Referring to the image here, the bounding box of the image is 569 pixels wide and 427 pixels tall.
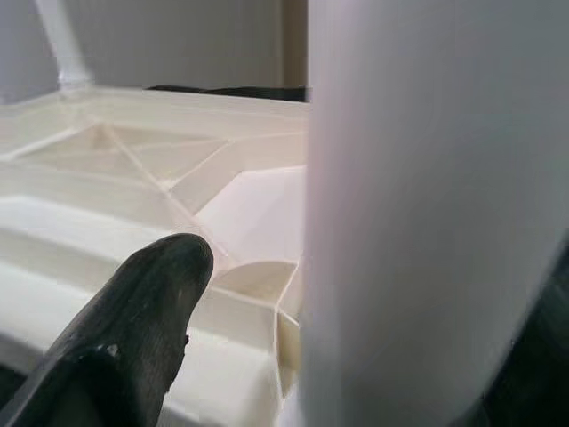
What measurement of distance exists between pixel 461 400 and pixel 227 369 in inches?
3.45

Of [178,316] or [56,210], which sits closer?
[178,316]

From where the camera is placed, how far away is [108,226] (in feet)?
0.737

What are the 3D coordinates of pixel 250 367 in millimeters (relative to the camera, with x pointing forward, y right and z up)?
(127, -12, -56)

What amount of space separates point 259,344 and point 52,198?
202mm

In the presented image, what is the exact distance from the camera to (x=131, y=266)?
0.234 ft

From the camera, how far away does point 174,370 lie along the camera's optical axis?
7.4 cm

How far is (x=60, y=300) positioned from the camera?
174 millimetres

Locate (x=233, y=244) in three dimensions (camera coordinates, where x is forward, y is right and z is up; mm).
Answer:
(213, -29, -21)

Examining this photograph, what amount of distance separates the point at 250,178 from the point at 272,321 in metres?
0.166

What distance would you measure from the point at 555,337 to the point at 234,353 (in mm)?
105

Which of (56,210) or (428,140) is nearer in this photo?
(428,140)

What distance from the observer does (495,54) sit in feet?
0.127

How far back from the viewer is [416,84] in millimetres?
45

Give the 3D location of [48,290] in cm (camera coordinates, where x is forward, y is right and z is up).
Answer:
(18.0, -11.7, -4.1)

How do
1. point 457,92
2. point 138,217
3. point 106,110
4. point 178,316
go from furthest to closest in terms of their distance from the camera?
point 106,110 → point 138,217 → point 178,316 → point 457,92

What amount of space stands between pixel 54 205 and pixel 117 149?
0.260 feet

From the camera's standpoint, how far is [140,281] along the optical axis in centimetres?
6.7

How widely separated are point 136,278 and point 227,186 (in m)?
0.213

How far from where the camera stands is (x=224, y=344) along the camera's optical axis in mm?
135

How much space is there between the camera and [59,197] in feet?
0.830

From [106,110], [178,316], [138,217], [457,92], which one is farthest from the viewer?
[106,110]

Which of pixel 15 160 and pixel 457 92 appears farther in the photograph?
pixel 15 160
